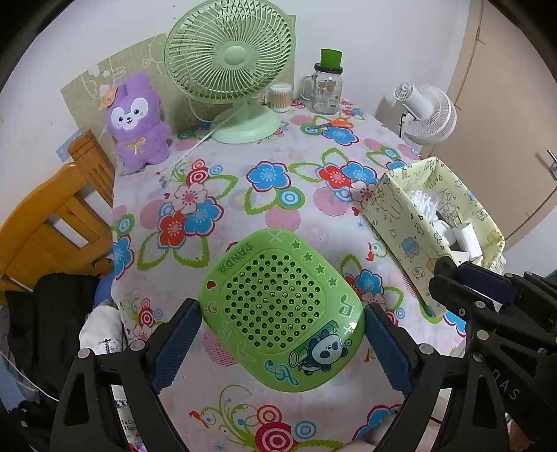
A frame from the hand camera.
Can you see whether the spot at (314, 310) or the spot at (319, 168) is farther from the camera? -> spot at (319, 168)
Range to the spot at (176, 241)? Use centimeters. Digits only. -> 31.3
what depth is the spot at (271, 248) at
Use centimeters. Digits only. -> 11.8
How far is the spot at (176, 241) to the spot at (184, 251)? Use centimeters. Digits only. -> 2.7
Need to know if the spot at (456, 286) is further from the camera than the spot at (184, 251). -> No
